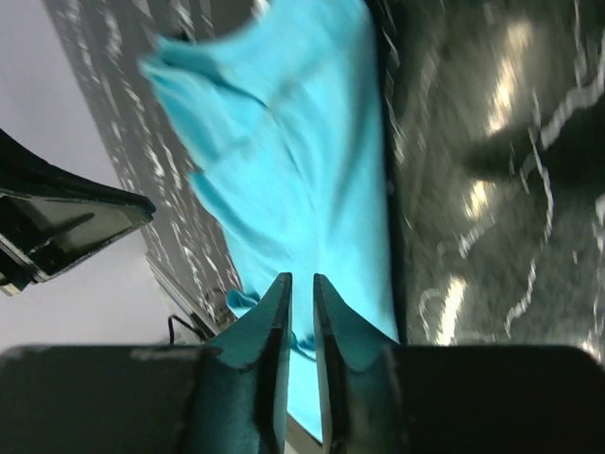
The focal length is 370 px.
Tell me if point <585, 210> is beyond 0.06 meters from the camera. Yes.
